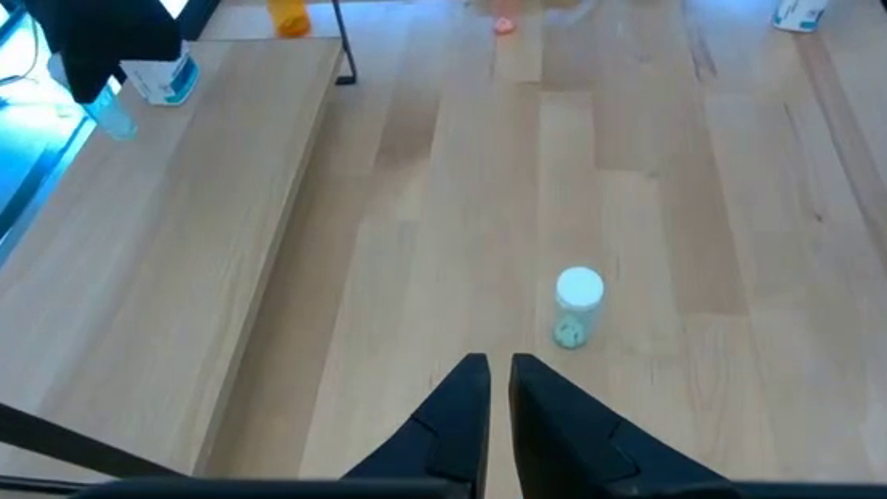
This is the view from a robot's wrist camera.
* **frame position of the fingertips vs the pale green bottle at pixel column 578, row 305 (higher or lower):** Lower.
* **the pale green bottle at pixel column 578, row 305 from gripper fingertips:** 19.5 cm.
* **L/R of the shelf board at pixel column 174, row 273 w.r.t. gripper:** Left.
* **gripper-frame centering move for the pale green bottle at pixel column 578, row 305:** 6.1 cm to the right and 5.1 cm down.
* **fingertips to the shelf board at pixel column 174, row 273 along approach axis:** 23.8 cm.
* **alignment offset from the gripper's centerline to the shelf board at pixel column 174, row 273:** 19.9 cm to the left and 5.1 cm down.
